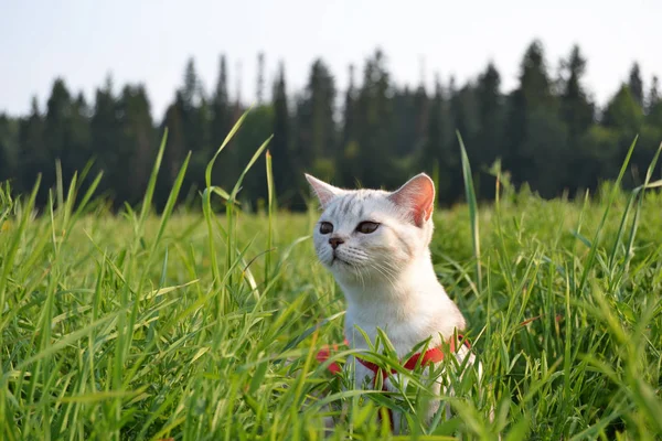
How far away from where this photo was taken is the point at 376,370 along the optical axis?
213 centimetres

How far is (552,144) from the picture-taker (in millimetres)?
31547

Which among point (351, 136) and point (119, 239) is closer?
point (119, 239)

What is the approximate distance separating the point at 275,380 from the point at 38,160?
48683mm

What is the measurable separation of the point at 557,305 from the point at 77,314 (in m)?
1.99

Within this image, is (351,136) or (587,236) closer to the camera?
(587,236)

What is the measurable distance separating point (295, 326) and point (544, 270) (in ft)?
4.66

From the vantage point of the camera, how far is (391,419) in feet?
6.82

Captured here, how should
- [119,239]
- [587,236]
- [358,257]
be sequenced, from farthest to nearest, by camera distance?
[119,239], [587,236], [358,257]

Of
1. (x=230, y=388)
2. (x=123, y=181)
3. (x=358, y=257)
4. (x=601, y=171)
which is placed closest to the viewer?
(x=230, y=388)

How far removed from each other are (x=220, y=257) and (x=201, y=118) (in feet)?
177

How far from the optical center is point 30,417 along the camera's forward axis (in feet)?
4.99

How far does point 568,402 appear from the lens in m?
1.80

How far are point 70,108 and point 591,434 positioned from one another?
5701 centimetres

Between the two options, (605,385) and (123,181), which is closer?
(605,385)

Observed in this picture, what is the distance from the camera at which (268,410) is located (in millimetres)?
1696

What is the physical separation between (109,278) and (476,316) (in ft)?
5.24

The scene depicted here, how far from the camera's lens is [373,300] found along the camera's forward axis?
2.35 m

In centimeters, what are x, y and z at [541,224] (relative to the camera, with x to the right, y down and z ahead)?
(129, 2, 359)

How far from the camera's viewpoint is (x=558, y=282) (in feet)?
8.89

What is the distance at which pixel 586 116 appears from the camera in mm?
29078

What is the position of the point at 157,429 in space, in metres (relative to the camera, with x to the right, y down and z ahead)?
(-0.48, 0.58, 1.62)

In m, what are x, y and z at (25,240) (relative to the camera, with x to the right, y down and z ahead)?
(-1.48, 0.10, 2.83)
